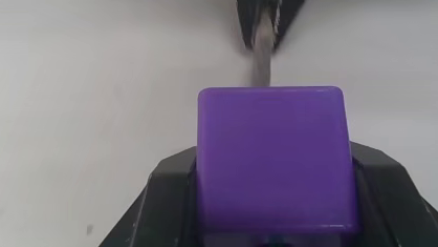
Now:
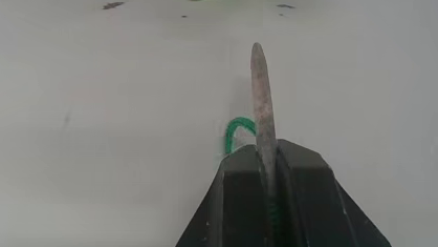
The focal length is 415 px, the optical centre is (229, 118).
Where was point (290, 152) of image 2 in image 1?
on the gripper
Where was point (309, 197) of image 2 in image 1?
on the gripper
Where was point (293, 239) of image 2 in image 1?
on the gripper
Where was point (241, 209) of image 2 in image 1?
on the gripper
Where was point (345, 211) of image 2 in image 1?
on the gripper
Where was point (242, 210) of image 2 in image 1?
on the gripper
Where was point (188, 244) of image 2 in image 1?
on the gripper
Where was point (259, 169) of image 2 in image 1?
on the gripper
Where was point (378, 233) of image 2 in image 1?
on the gripper
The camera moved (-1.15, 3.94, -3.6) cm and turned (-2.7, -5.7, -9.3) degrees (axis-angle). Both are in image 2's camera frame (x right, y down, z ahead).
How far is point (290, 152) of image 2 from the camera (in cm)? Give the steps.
Same point in image 1: it moves with the camera, so can't triangulate
Estimated depth ≈ 8.4 cm
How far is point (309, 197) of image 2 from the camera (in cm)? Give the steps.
Same point in image 1: it moves with the camera, so can't triangulate
Estimated depth ≈ 6.9 cm
